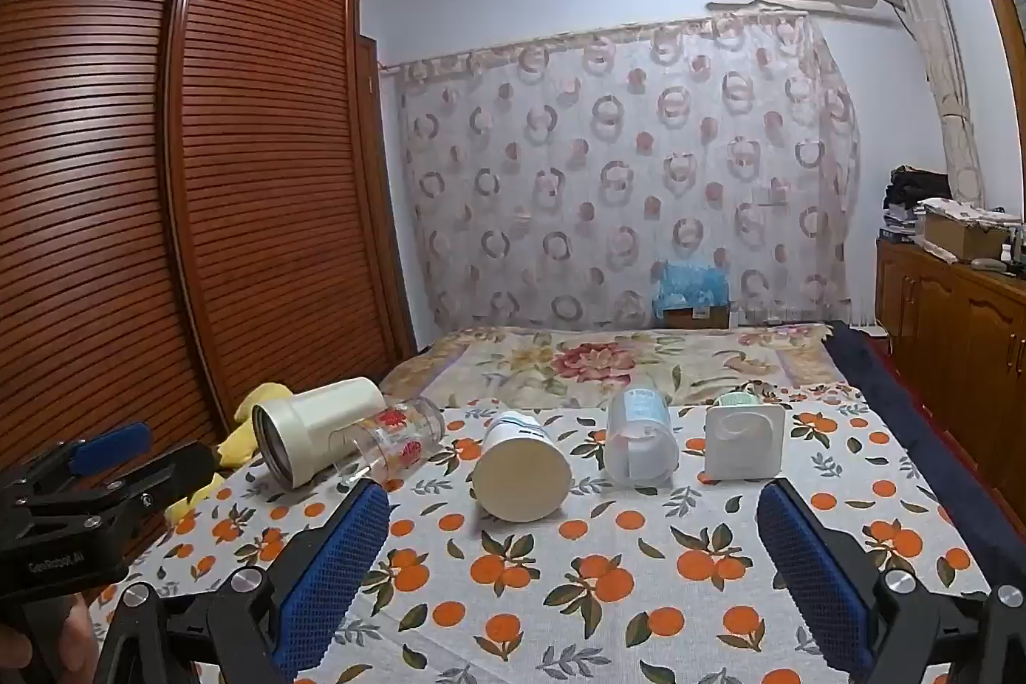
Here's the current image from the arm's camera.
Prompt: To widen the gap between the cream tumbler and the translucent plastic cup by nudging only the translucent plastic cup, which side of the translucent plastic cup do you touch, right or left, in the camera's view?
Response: Left.

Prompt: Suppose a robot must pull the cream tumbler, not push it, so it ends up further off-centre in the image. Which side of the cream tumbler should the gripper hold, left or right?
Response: Left.

